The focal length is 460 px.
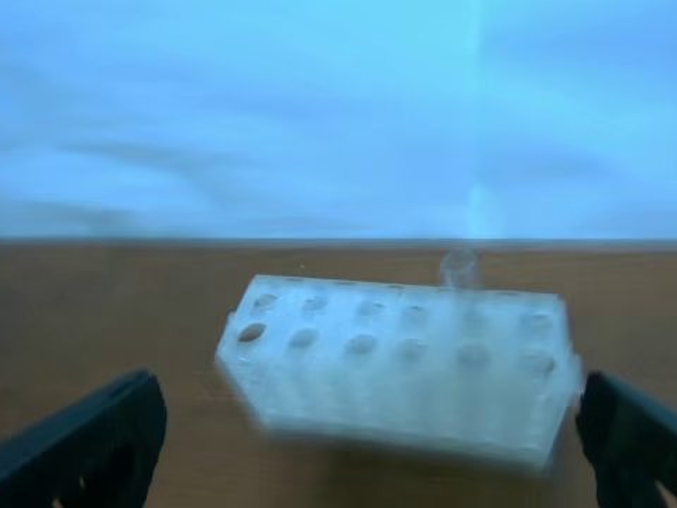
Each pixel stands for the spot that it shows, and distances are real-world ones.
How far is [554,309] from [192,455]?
0.24 m

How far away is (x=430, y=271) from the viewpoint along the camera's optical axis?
0.39 metres

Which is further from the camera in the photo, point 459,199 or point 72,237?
point 72,237

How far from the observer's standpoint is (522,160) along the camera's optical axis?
34.5cm

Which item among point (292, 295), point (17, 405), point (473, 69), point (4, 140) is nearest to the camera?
point (292, 295)

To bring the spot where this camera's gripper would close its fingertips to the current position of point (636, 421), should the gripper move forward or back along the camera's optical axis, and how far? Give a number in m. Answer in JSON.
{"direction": "back", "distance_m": 0.024}

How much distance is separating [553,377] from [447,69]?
0.21 metres

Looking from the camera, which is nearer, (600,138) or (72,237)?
(600,138)

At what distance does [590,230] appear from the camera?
37.5cm

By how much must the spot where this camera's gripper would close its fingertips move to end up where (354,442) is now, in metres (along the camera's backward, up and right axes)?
(-0.196, -0.089, 0.004)

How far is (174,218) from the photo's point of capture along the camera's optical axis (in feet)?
1.52

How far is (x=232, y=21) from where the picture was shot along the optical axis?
31.8 cm

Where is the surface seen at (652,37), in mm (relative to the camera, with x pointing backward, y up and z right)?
(-271, 134, 194)

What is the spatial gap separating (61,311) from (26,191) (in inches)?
5.33

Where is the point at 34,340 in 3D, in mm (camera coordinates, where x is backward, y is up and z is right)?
(-415, -75, -262)

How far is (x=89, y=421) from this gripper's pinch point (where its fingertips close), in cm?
5.3

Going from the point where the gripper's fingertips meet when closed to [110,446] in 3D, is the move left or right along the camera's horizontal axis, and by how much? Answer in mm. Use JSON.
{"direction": "left", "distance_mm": 47}

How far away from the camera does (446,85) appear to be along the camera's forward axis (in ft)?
1.04

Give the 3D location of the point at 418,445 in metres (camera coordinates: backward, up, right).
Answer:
(-0.284, -0.119, 0.050)

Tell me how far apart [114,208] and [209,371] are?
0.702 feet

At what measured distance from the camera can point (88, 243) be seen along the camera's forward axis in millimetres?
506

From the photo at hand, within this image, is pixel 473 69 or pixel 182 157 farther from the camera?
pixel 182 157

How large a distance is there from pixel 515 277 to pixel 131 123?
0.34 meters

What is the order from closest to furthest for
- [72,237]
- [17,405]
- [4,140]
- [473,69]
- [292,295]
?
[292,295]
[473,69]
[17,405]
[4,140]
[72,237]

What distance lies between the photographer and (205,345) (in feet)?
1.24

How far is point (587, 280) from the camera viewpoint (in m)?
0.35

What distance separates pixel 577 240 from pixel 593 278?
0.04 metres
